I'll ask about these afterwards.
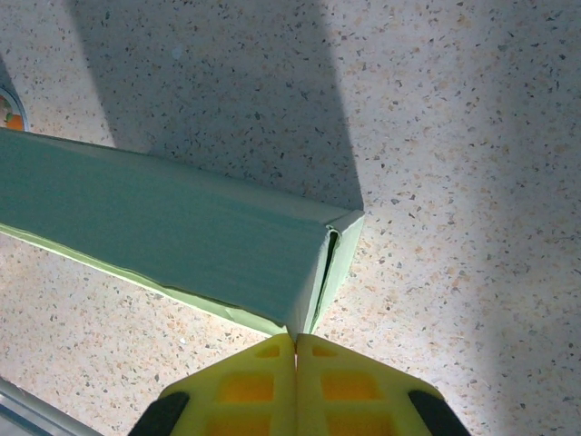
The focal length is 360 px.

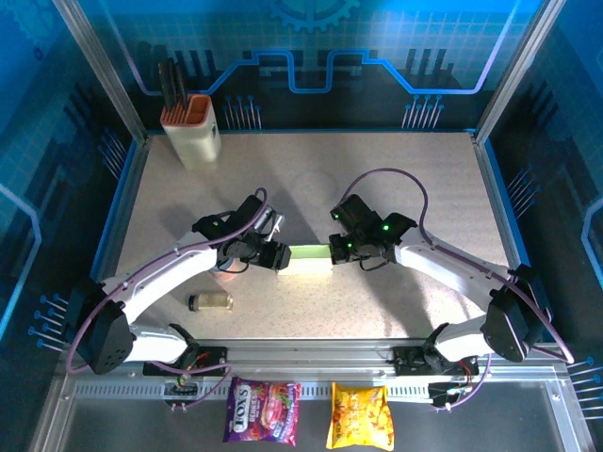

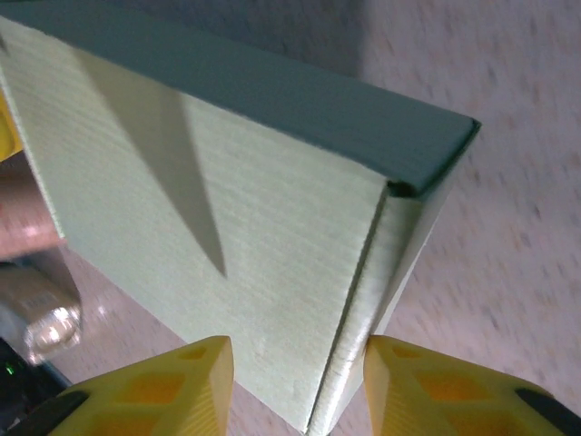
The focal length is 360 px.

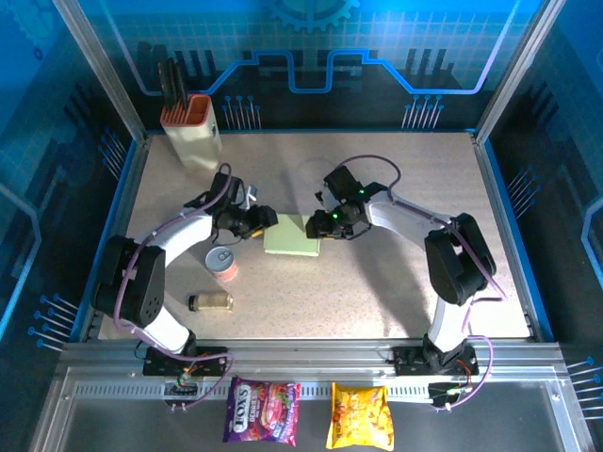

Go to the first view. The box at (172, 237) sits 0.124 meters from the camera.
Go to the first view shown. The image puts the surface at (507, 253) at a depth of 0.185 meters.
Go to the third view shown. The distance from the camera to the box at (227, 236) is 0.094 meters.
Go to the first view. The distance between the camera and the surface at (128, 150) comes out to 0.247 meters.
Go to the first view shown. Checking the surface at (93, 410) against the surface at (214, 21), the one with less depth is the surface at (214, 21).
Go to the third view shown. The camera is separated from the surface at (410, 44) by 0.131 meters.
